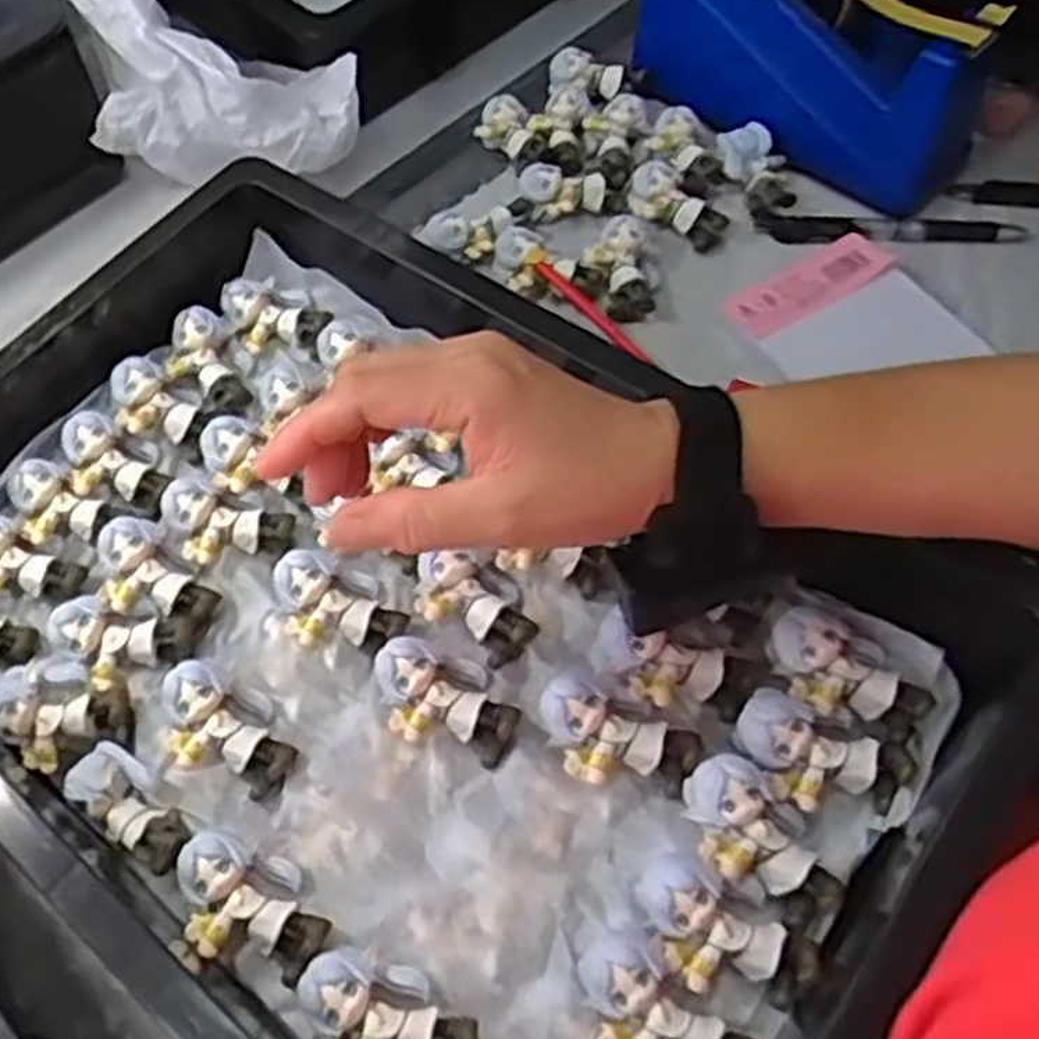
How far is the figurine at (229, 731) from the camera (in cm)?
42.3
